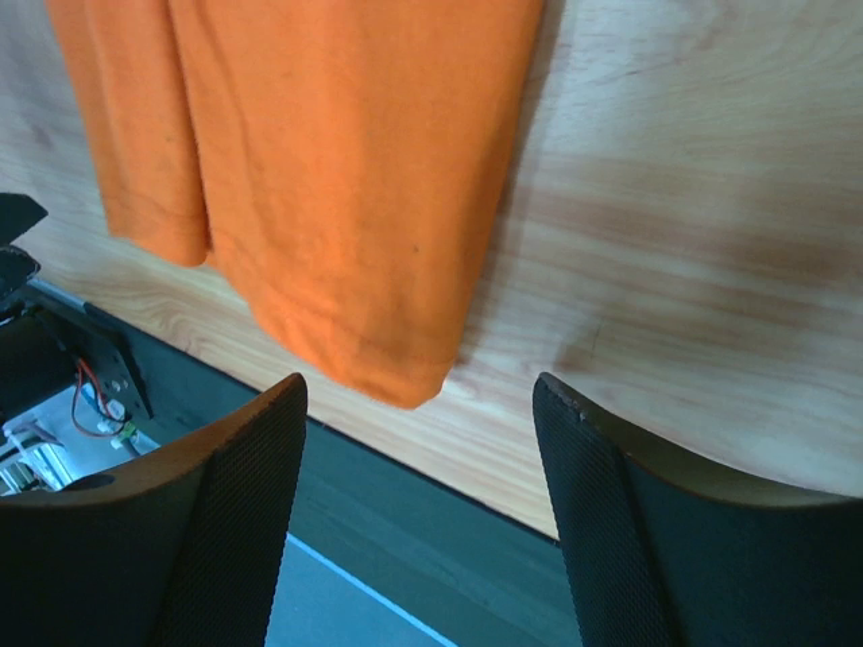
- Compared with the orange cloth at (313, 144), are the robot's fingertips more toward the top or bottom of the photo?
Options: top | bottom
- bottom
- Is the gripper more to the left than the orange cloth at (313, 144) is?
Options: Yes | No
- No
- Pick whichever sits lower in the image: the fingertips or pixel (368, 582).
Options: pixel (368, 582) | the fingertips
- pixel (368, 582)
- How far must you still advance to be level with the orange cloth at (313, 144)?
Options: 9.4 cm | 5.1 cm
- 5.1 cm
